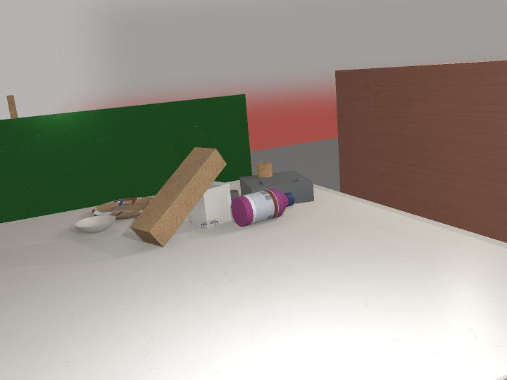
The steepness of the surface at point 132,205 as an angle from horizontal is 1°.
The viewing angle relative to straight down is 77°.
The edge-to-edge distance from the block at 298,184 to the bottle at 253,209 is 0.05 m.
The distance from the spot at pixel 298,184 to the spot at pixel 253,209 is 0.19 m.
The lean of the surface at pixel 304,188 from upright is 0°.
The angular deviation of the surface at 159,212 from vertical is 56°.
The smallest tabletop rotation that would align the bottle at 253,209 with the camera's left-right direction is 33°.
